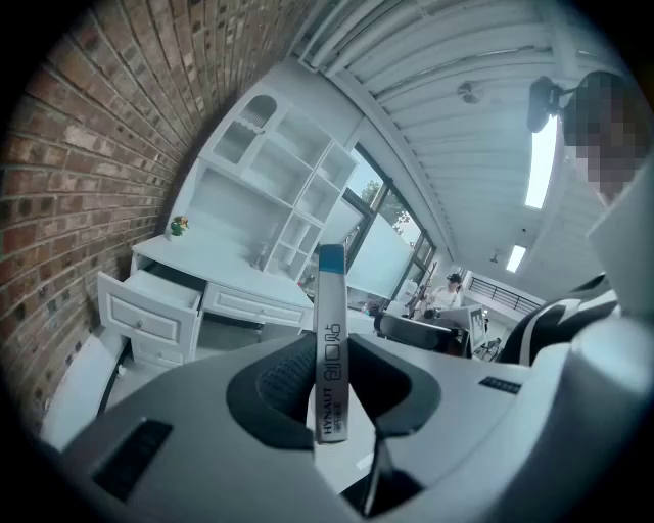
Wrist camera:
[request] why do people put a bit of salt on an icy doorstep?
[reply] Salt lowers the freezing point of water, so the ice melts and the step is less slippery.
[request] Depth to the surface at (307, 161), please. Reply in plain English.
[reply] Roughly 1.20 metres from the viewpoint.
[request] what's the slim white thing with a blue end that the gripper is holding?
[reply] It's a slim box labelled HYNAUT, with Chinese text that appears to say adhesive bandages.
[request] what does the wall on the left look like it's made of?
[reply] It looks like it's made of reddish-brown bricks.
[request] Is the surface at (292, 291) nearer the camera than the surface at (446, 250), or is it the reverse? Reply in plain English.
[reply] The surface at (292, 291) is closest.
[request] Work out how far the box at (331, 337) is from the camera's viewpoint. Reply in plain English.
[reply] 0.10 metres from the camera.
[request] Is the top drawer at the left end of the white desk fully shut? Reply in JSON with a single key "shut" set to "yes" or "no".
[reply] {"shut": "no"}
[request] The surface at (387, 203) — depth? Reply in plain English.
[reply] 2.36 metres, roughly.
